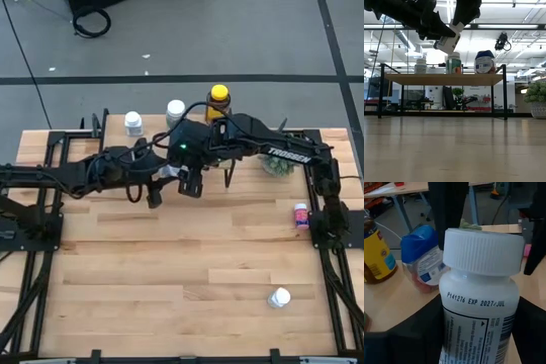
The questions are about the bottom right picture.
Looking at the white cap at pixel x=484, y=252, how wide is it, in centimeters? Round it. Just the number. 2
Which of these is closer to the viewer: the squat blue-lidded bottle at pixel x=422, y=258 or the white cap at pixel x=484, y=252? white cap
